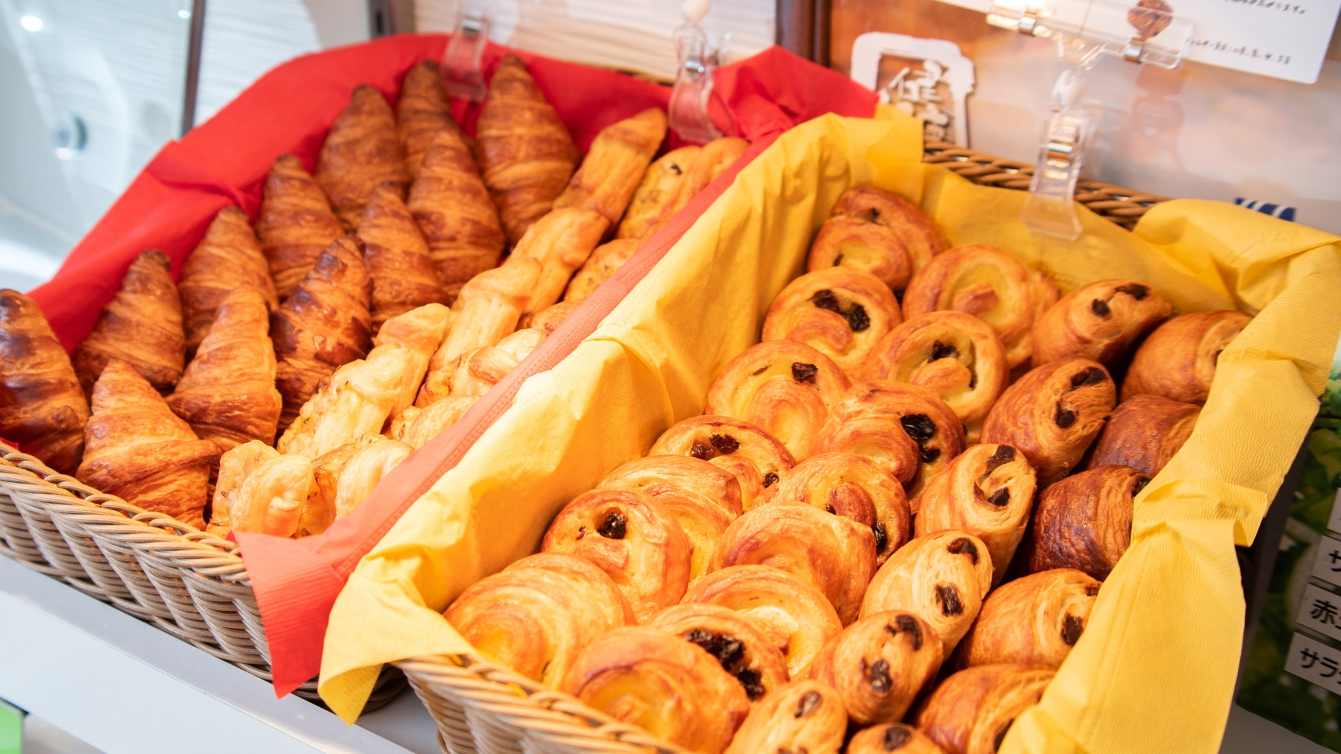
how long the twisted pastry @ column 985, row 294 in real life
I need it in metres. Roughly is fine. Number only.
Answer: 0.07
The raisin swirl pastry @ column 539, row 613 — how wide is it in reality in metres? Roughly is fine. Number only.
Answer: 0.06
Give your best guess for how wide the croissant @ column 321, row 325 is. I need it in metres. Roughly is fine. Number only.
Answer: 0.05
